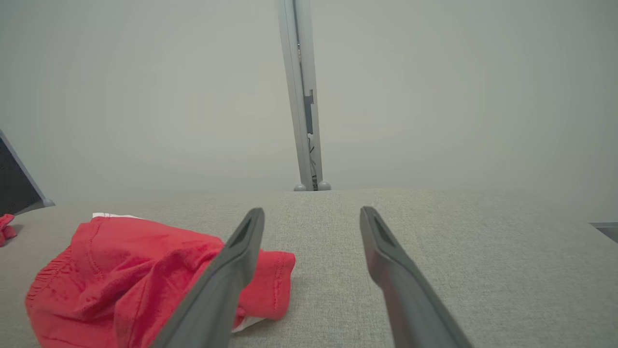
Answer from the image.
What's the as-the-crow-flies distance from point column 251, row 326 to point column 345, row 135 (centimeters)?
55.4 centimetres
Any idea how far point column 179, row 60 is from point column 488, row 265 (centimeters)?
74.9 centimetres
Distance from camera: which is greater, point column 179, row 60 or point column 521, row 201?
point column 179, row 60
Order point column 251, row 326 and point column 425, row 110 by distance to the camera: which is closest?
point column 251, row 326
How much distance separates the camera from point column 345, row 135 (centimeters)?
65.8 centimetres
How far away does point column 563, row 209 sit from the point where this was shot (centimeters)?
31.5 centimetres
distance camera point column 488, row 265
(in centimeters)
23.6 centimetres
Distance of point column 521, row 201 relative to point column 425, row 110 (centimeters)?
34.2 centimetres
